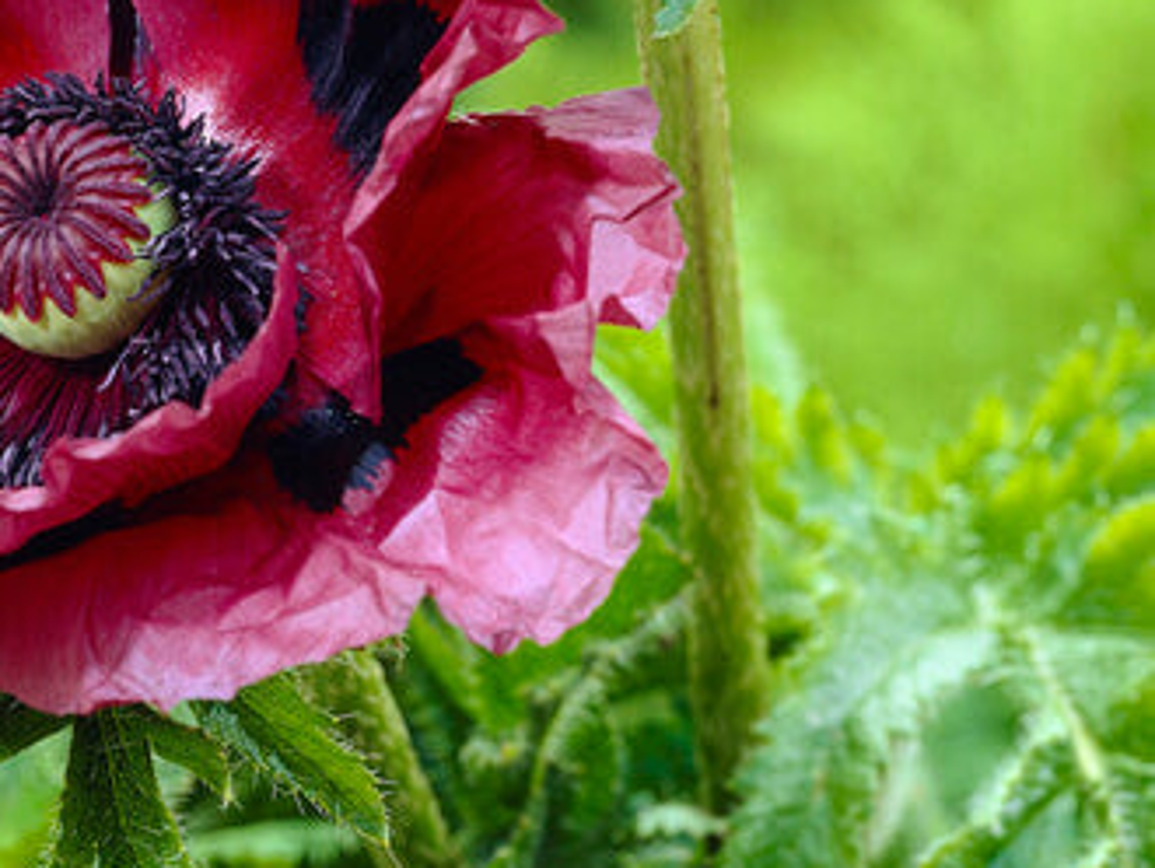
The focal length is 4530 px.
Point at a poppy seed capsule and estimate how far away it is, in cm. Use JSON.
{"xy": [61, 239], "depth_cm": 46.7}
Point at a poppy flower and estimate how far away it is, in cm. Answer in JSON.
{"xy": [33, 211], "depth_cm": 47.0}
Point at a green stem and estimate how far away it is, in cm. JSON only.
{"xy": [701, 295], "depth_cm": 49.6}
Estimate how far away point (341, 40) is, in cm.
47.9
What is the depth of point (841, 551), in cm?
54.5
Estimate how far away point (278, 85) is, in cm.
49.2
